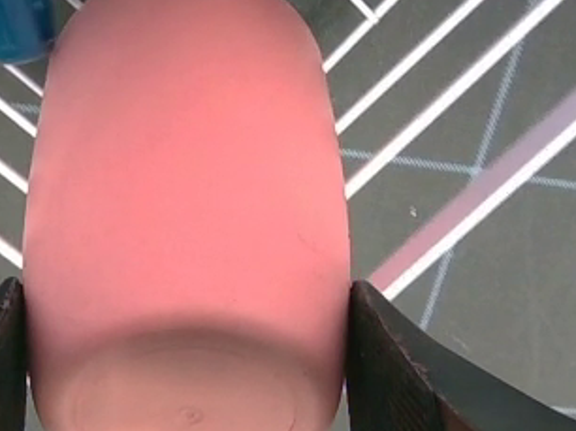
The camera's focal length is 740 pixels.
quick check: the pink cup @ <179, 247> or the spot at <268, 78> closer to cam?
The pink cup @ <179, 247> is nearer.
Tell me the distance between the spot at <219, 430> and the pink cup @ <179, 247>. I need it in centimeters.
Approximately 3.4cm.
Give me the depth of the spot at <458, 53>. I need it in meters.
The camera is 0.275m from the spot at <458, 53>.
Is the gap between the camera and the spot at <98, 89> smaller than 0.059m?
No.
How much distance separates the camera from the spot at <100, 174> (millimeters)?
Somewhere near 127mm.
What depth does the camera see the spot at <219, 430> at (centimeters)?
About 12.9cm.
